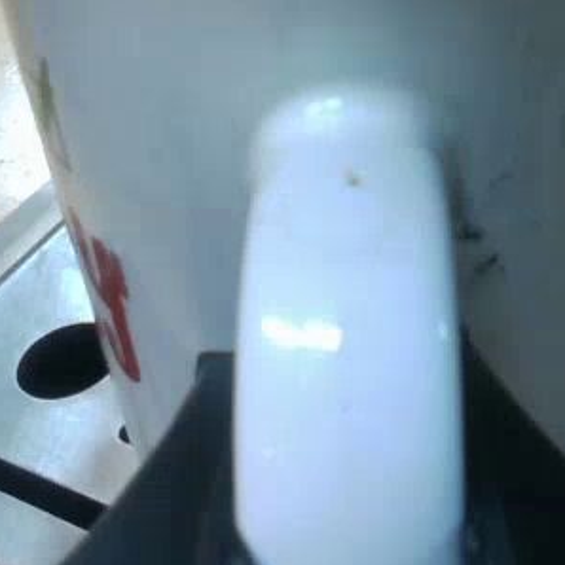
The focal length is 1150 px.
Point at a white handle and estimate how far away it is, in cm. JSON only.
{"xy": [349, 480], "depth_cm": 8.2}
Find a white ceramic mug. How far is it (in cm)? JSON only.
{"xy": [357, 61], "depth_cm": 10.4}
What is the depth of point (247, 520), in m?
0.08
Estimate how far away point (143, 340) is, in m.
0.14
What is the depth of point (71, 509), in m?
0.18
